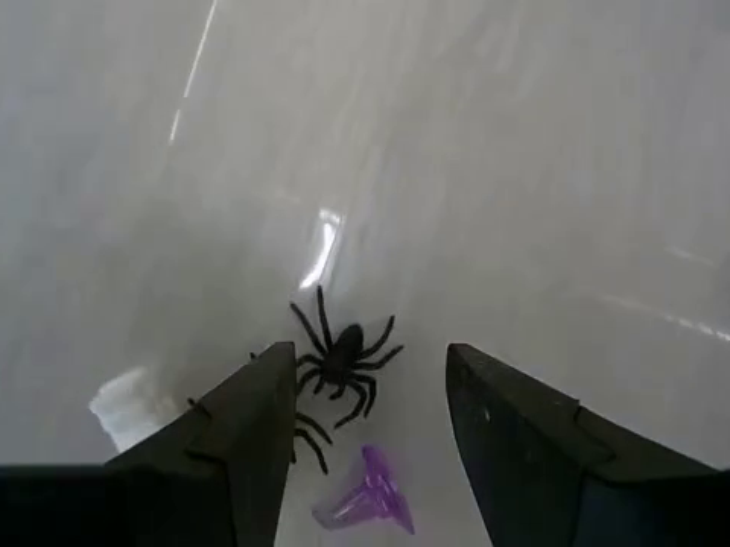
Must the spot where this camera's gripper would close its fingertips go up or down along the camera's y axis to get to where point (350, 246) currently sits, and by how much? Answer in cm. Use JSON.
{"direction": "up", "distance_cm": 2.7}

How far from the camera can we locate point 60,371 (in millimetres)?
108

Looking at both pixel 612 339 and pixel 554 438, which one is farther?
pixel 612 339

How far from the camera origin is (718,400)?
0.164m

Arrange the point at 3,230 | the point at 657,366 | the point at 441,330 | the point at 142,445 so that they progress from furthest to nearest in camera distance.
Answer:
the point at 657,366
the point at 441,330
the point at 3,230
the point at 142,445

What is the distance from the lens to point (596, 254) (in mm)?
151

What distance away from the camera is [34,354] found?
107 mm

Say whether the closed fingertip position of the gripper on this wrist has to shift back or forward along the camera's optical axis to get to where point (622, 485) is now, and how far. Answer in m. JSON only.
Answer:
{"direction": "back", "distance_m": 0.056}

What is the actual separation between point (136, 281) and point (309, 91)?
65 mm

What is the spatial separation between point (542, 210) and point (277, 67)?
0.084 m

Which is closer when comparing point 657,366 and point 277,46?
point 277,46

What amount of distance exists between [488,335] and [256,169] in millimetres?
78

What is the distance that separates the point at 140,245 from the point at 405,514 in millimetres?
98

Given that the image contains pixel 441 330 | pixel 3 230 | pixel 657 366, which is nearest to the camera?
pixel 3 230

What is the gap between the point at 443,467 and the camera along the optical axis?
13.6 cm

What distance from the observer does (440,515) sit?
13.5 centimetres

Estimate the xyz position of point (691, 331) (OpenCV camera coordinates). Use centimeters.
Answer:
(10.2, 1.8, 16.1)

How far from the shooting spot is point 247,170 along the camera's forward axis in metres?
0.122

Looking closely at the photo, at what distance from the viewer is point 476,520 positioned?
5.45 inches

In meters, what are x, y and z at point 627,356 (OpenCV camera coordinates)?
(0.079, 0.025, 0.154)

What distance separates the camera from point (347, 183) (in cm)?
12.9

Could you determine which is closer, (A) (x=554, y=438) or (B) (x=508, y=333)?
(A) (x=554, y=438)

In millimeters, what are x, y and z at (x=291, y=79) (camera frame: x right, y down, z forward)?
(-19, -50, 125)

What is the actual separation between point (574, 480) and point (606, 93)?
13.0 cm

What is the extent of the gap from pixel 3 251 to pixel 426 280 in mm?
103

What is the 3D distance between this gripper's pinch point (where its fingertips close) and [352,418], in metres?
0.026

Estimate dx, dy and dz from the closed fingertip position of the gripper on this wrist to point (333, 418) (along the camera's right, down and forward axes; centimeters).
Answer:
(-1.0, 1.7, 1.7)
